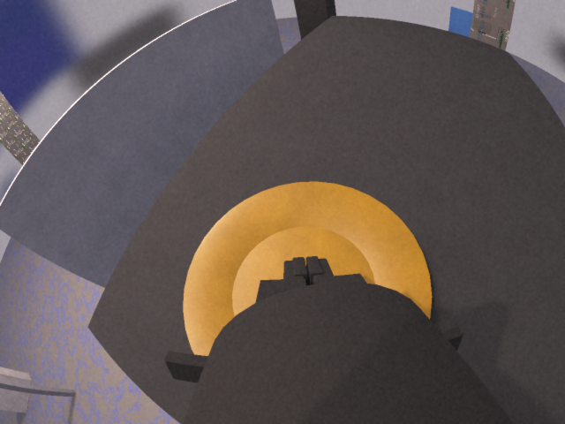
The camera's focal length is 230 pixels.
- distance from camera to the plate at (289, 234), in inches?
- ~9.0 in.
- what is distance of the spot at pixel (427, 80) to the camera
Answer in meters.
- ~0.343 m.
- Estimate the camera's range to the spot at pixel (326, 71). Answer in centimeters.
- ~40.4 cm.
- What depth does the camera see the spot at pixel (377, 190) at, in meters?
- ~0.240 m.
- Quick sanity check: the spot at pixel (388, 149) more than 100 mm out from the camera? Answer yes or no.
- Yes.
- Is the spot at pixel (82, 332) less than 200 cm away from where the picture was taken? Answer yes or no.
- Yes.
